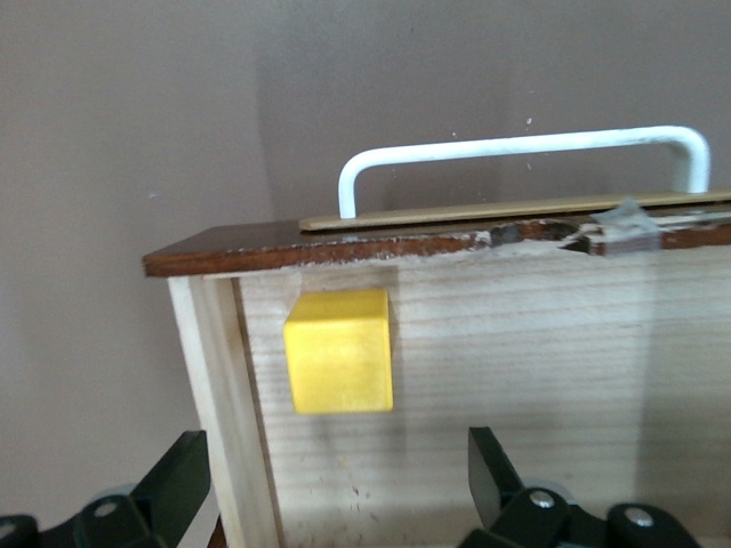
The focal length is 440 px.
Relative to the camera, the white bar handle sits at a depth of 18 cm.
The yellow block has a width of 5 cm.
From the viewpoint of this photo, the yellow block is 19 cm away.
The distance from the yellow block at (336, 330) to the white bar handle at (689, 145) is 16 cm.
